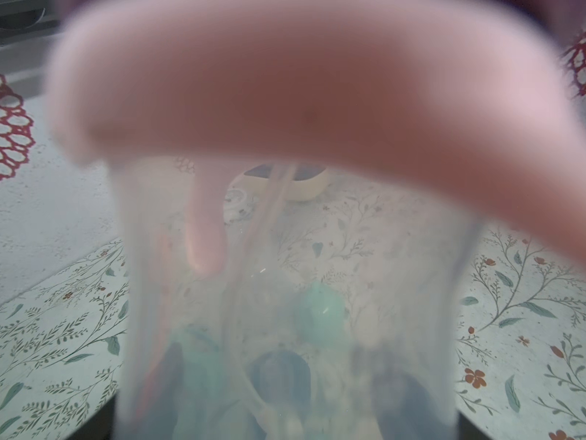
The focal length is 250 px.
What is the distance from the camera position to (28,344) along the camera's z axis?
35.8 centimetres

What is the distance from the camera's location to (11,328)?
38.2cm

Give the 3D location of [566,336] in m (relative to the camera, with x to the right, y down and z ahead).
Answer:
(0.285, 0.114, 0.270)

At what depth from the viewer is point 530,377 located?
249 mm

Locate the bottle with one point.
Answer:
[291,305]

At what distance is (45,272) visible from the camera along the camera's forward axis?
0.477 metres

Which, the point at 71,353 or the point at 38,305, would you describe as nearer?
the point at 71,353

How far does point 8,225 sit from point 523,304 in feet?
2.605

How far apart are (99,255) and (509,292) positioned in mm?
674

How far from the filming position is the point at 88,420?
6.3cm

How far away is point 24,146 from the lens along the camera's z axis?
1.307 ft

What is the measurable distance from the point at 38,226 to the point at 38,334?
0.644 ft

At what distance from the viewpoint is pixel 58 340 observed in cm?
35.4

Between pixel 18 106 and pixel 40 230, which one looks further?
pixel 40 230

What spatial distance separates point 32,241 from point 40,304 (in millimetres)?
121

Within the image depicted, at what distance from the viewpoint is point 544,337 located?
0.272 meters

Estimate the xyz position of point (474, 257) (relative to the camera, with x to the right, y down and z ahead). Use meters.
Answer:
(0.252, 0.049, 0.352)

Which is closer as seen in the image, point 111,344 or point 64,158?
point 111,344
